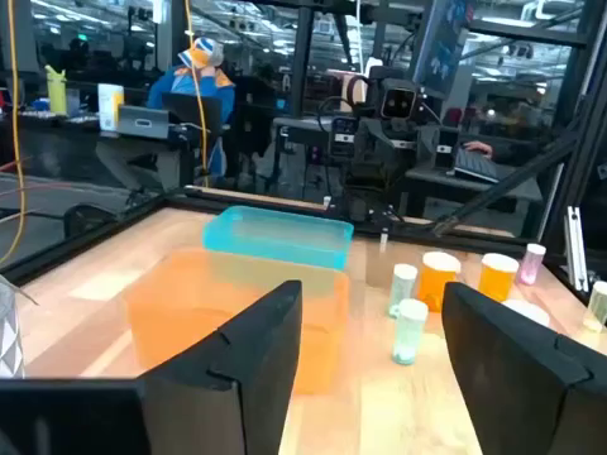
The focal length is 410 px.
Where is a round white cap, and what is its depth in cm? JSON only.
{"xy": [439, 259], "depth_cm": 51.3}
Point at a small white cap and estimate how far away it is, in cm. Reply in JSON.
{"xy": [605, 288], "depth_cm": 52.1}
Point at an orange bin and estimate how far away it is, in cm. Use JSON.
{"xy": [202, 285], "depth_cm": 44.8}
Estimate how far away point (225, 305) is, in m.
0.46
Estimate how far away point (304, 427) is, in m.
0.32
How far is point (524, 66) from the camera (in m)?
2.29
